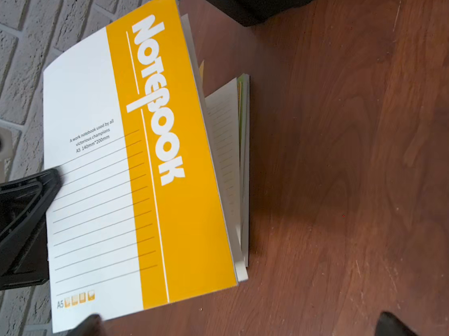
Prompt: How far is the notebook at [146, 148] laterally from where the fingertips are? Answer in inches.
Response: left: 2.7

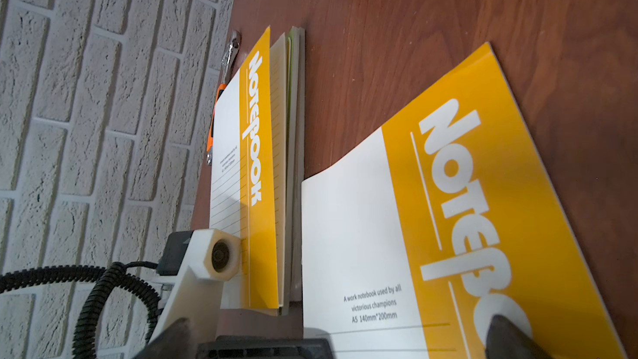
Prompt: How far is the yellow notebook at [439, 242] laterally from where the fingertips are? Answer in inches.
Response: right: 1.5

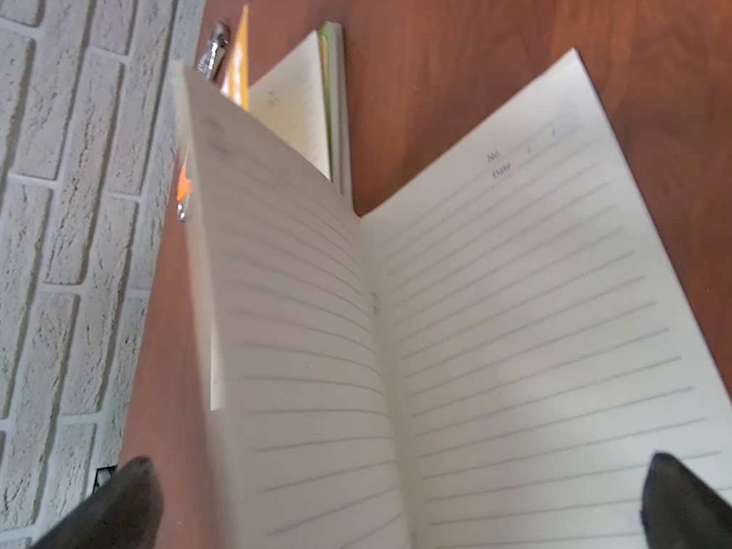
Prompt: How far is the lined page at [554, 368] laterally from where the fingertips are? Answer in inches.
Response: right: 2.1

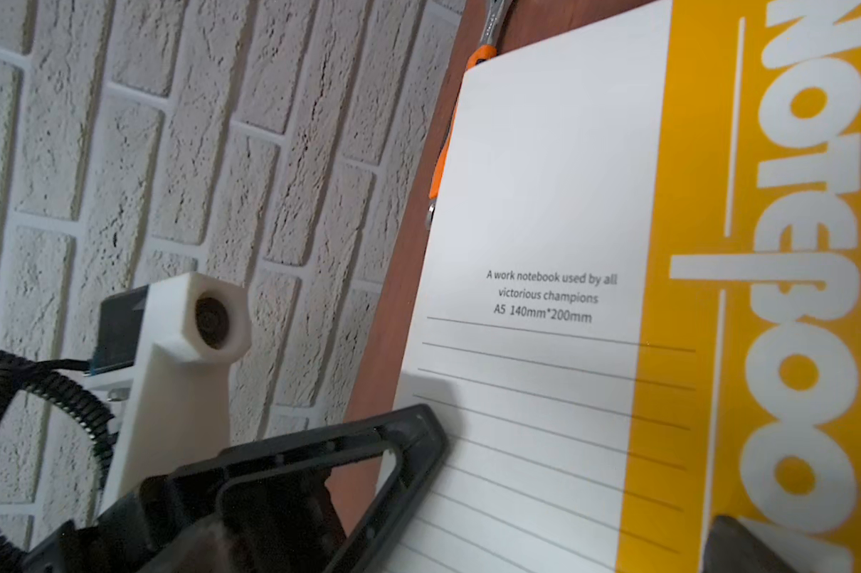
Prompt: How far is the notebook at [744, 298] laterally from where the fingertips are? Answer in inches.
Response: right: 2.7

